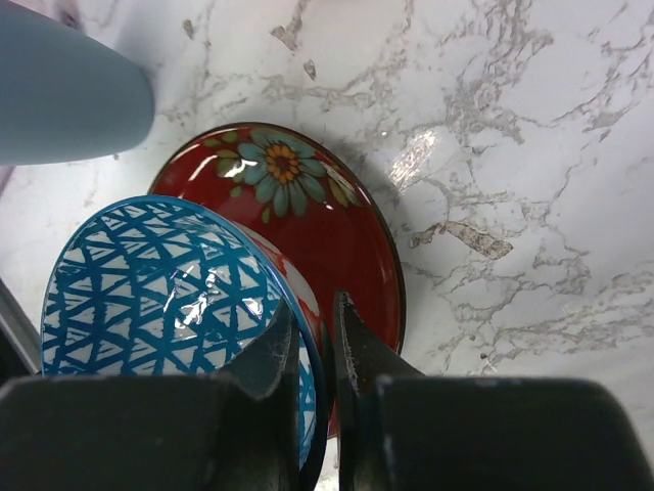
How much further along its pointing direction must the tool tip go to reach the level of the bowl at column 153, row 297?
Roughly 13 mm ahead of the tips.

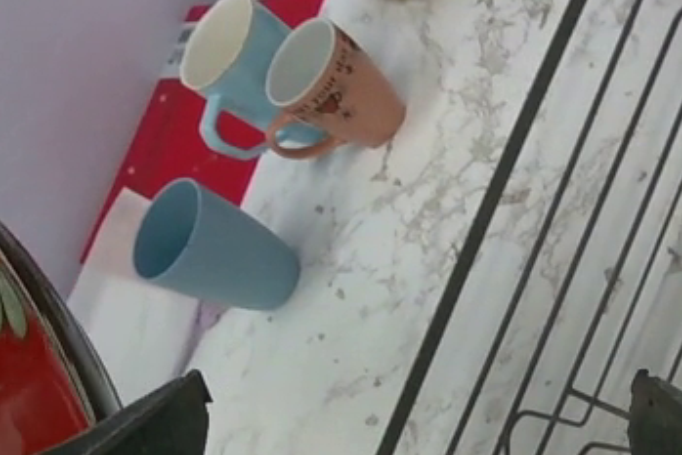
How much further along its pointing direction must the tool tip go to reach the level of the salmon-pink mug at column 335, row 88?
Roughly 355 mm ahead of the tips.

